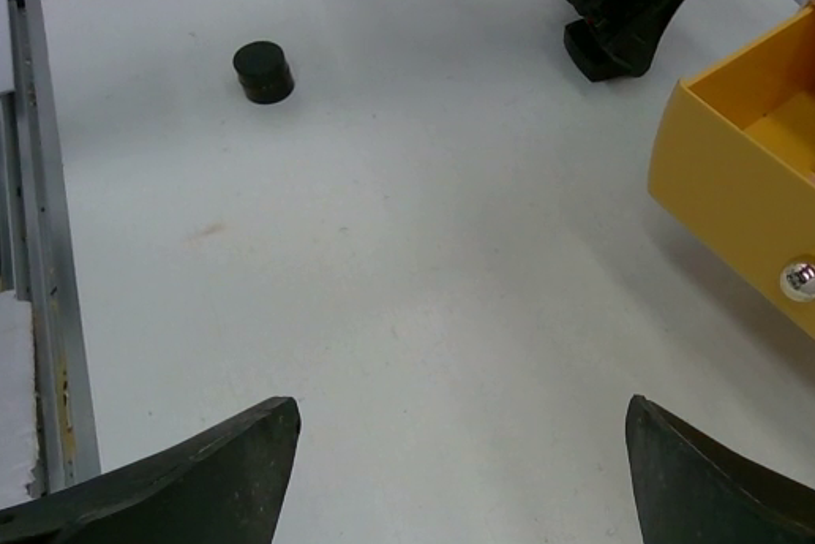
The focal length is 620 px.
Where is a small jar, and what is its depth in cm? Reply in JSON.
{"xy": [262, 73], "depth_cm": 53.1}
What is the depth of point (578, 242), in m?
0.477
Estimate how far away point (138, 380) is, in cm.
42.9
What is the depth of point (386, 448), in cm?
40.3
